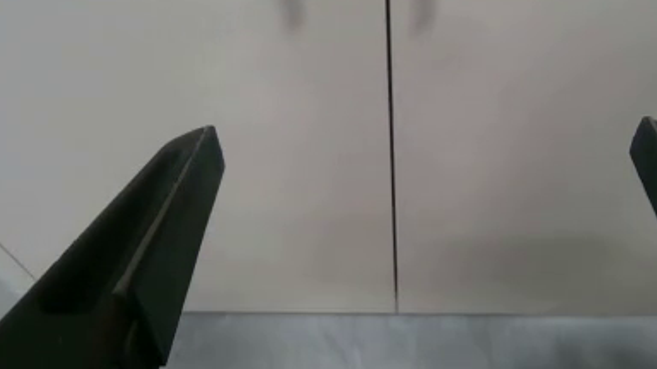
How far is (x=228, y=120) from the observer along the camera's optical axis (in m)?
0.410

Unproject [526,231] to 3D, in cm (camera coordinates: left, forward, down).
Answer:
(-18.5, 50.5, 4.4)

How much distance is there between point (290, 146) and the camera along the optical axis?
1.405ft

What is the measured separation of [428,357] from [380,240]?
1.065 ft

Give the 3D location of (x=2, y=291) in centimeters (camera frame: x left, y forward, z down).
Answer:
(36.2, 66.6, 11.9)

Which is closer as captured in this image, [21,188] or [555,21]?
[555,21]

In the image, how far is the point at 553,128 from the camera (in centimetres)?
39.2

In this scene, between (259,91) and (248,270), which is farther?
(248,270)

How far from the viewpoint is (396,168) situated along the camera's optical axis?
441 millimetres

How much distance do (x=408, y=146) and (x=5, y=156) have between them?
315 mm

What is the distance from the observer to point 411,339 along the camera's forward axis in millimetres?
797

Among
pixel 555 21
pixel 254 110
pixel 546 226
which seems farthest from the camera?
pixel 546 226

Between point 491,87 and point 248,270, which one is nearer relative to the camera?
point 491,87

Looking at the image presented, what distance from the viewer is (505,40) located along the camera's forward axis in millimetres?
331

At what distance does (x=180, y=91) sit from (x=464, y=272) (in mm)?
343

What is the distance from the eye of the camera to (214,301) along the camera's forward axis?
25.91 inches

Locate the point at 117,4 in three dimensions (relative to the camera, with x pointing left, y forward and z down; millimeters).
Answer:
(122, 333, -105)

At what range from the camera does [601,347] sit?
2.467 feet

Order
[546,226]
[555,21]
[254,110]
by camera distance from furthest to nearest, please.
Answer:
[546,226] > [254,110] > [555,21]

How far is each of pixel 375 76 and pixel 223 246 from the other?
26.8 cm

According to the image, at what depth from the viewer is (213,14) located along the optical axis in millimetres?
335

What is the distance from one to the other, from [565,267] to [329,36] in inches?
14.71

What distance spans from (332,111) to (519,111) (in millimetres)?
132
